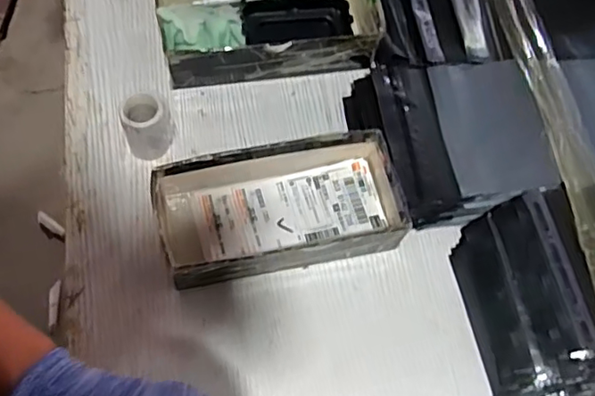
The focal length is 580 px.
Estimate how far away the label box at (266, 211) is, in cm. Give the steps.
Endpoints: (158, 233), (400, 187)
Actual size ~ 22.7 cm
Size in pixels = sqrt((400 - 158)**2 + (233 - 187)**2) = 246 px
Depth = focal length * actual size / size in pixels = 580 * 22.7 / 246 = 53.5 cm
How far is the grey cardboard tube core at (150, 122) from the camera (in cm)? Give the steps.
Endpoints: (147, 93), (147, 161)
Actual size ~ 6.5 cm
Size in pixels = 161 - 93 = 68 px
Depth = focal length * actual size / size in pixels = 580 * 6.5 / 68 = 55.4 cm
